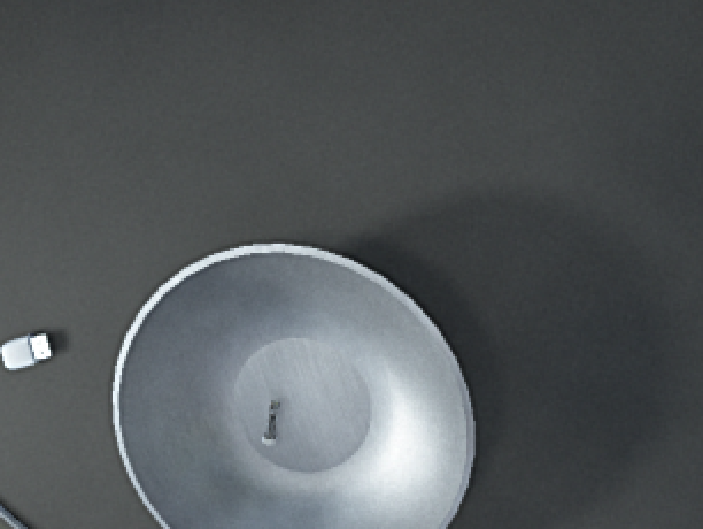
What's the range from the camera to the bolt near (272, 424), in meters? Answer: Approximately 0.255 m
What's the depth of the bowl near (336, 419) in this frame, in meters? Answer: Approximately 0.255 m
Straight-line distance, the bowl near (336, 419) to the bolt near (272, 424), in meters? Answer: Approximately 0.031 m
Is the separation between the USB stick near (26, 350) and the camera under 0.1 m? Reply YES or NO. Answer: NO
